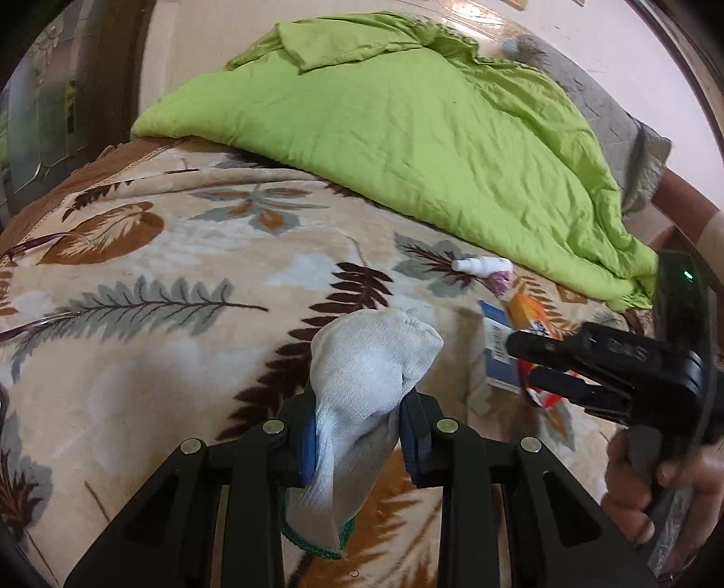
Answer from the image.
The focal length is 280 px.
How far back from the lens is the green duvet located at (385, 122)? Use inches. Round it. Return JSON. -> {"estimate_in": 15}
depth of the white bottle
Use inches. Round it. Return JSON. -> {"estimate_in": 13}
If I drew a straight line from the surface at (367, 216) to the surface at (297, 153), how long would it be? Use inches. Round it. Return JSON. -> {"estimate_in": 6}
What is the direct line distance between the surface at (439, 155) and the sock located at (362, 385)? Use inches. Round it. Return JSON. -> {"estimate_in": 17}
